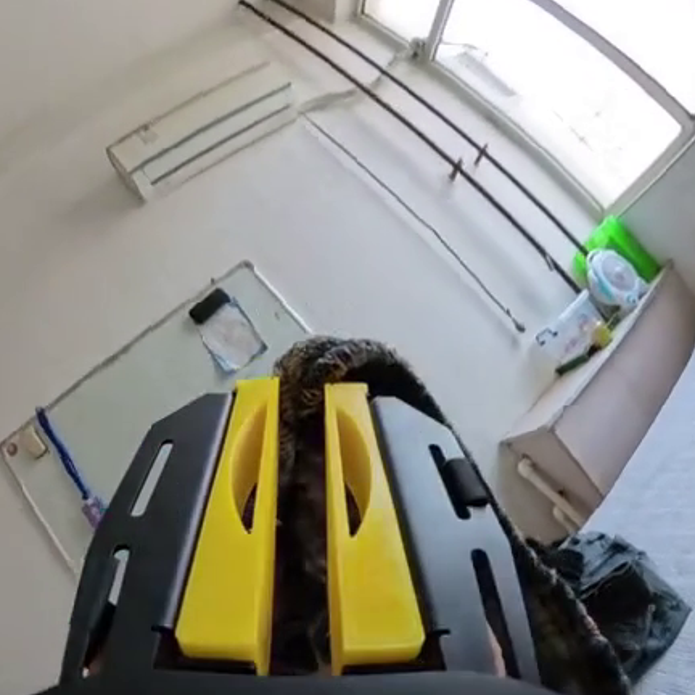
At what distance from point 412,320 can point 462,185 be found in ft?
3.231

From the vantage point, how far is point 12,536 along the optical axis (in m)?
1.638

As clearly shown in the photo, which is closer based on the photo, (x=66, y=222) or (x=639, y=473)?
(x=639, y=473)

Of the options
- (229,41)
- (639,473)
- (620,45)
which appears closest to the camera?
(639,473)

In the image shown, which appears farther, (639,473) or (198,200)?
(198,200)

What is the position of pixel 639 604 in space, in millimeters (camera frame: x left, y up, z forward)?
(-674, -563, 798)

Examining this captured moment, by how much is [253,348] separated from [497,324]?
1267 mm

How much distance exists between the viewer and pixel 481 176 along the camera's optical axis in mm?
2623

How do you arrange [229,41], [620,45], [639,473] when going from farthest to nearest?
[229,41]
[620,45]
[639,473]

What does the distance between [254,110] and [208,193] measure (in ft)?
1.939

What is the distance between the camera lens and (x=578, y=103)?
2.407 meters

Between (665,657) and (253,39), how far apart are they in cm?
397.0

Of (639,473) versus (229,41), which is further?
(229,41)

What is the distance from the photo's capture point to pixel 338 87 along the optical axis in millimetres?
2779

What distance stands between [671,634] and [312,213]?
2344 mm

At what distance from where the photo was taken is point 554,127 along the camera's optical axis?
2638 millimetres

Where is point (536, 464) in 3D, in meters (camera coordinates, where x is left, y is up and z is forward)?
(-0.898, -0.537, 1.981)

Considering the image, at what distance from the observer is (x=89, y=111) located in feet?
8.448

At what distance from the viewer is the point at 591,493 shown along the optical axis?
5.711 ft

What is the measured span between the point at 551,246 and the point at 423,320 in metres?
0.976

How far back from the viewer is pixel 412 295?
2303 millimetres

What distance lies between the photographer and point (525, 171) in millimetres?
2675

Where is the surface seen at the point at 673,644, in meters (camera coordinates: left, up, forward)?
(-0.726, -0.624, 0.700)
